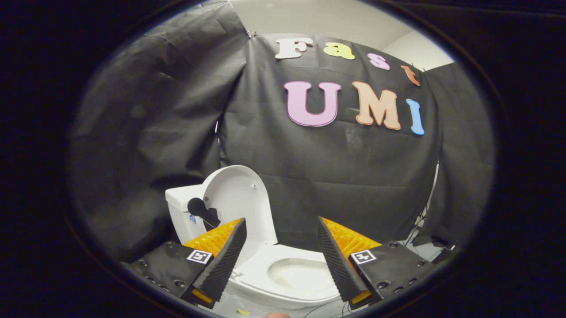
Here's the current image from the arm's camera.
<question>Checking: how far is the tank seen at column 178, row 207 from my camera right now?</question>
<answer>Roughly 25.8 cm from the viewpoint.</answer>
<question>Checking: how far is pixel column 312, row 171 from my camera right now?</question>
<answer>Roughly 72.6 cm from the viewpoint.</answer>
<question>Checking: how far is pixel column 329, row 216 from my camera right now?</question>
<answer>Roughly 72.4 cm from the viewpoint.</answer>
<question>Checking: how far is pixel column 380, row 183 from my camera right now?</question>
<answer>Roughly 68.4 cm from the viewpoint.</answer>
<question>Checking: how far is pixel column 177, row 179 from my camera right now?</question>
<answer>Roughly 43.2 cm from the viewpoint.</answer>
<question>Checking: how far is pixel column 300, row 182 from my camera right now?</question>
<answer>Roughly 73.6 cm from the viewpoint.</answer>
